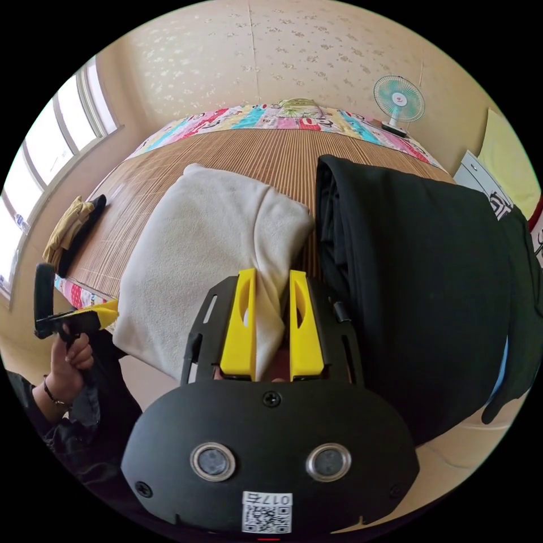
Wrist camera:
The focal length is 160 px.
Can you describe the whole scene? A black gripper with yellow fingers reaches toward a folded off-white cloth, with a folded black fabric to its right, both on a brown mat. A hand holding another device is visible on the left, near a bright window. A fan with pale green blades stands near the patterned wall at the back.
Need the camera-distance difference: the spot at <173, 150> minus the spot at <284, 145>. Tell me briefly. By about 7.1 cm.
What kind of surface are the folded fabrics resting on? They are resting on a brown slatted mat laid over a colorful patterned cloth.
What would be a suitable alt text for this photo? A fisheye view of a gripper with yellow fingers in front of folded light and dark fabrics on a brown mat.
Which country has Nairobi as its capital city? Kenya
